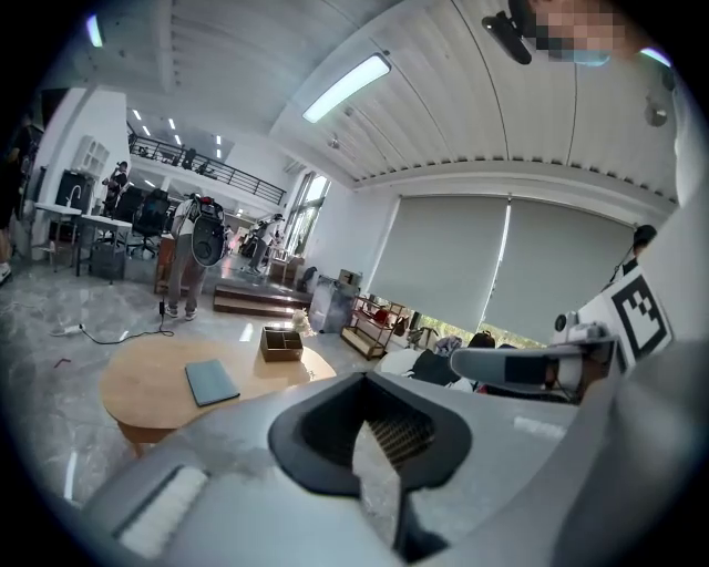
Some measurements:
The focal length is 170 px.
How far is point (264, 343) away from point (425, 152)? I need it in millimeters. 2716 mm
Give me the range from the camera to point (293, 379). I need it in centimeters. Around 64.8 cm.
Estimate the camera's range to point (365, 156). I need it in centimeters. About 228.4 cm.
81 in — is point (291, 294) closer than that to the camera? No.
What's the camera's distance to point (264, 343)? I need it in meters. 0.732 m or so.
